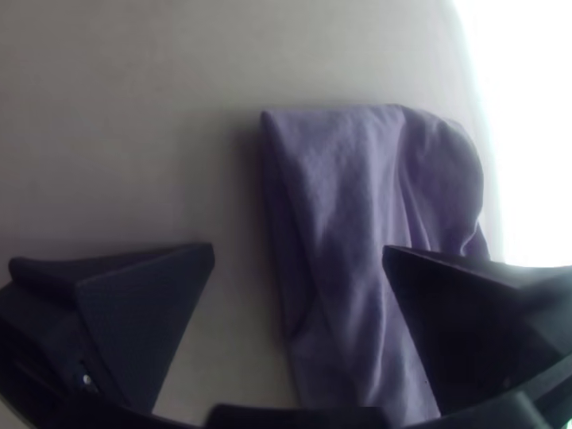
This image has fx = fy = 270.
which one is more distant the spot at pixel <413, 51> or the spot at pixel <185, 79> the spot at pixel <413, 51>
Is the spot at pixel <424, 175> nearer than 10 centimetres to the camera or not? nope
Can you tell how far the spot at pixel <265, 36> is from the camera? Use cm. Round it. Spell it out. thirteen centimetres
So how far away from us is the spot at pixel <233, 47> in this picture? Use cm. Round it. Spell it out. twelve centimetres
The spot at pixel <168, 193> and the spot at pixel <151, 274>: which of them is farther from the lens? the spot at pixel <168, 193>
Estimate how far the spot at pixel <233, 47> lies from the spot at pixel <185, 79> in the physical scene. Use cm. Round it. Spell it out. three centimetres
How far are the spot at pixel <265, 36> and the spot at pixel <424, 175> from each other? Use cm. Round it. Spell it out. twelve centimetres
